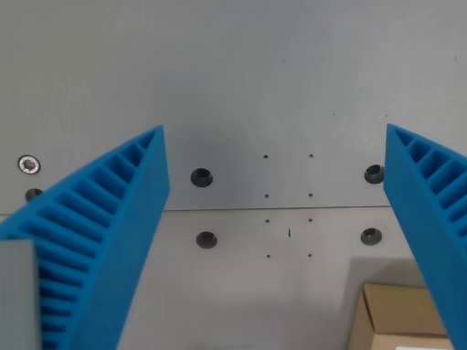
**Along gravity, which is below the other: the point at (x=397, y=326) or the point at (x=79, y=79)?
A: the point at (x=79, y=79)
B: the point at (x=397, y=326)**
A

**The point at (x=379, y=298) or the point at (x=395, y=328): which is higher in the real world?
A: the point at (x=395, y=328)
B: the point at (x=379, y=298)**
A

